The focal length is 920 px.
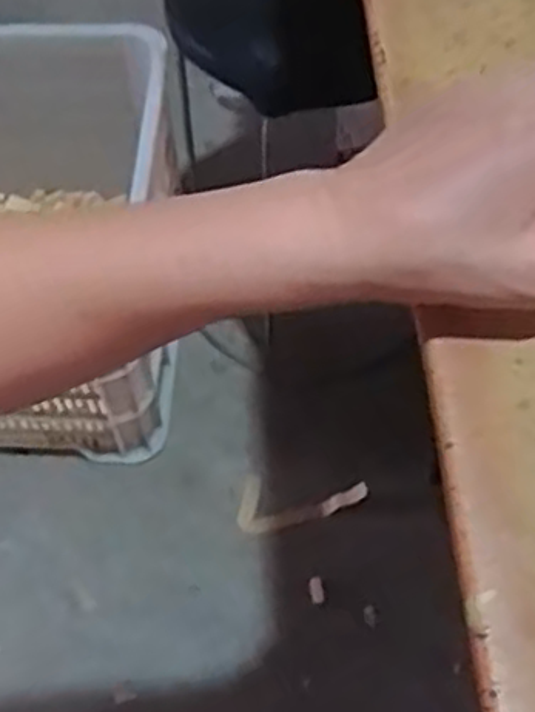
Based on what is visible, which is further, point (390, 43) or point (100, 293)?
point (390, 43)

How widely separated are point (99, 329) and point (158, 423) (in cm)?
85.8

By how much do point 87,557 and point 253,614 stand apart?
0.715 feet

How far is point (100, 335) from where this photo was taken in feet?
1.12

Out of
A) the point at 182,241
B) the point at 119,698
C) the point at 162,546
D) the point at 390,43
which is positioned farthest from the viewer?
the point at 162,546

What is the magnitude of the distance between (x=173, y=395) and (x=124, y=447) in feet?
0.31

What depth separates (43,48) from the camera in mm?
1224

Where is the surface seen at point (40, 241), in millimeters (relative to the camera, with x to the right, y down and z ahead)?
(-83, -41, 337)

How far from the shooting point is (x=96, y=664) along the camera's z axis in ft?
3.46

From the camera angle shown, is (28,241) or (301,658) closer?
(28,241)

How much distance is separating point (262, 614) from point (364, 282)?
2.643 feet

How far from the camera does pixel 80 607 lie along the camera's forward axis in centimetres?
108.8

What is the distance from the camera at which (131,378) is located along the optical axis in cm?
103.9

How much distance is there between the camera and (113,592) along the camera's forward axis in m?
1.10

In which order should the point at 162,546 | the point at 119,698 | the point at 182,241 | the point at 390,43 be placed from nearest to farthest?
the point at 182,241 → the point at 390,43 → the point at 119,698 → the point at 162,546

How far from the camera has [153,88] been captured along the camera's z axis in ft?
3.62

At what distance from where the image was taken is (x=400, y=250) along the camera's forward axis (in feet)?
1.09

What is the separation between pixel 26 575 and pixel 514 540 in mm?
897

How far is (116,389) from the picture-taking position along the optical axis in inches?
40.87

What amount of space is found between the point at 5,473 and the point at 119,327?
879mm

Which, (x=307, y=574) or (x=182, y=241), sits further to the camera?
(x=307, y=574)

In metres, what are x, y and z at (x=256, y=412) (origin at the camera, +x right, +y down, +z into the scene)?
(-0.014, 0.074, 1.195)

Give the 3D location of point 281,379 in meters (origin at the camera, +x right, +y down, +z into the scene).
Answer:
(0.018, 0.032, 1.206)
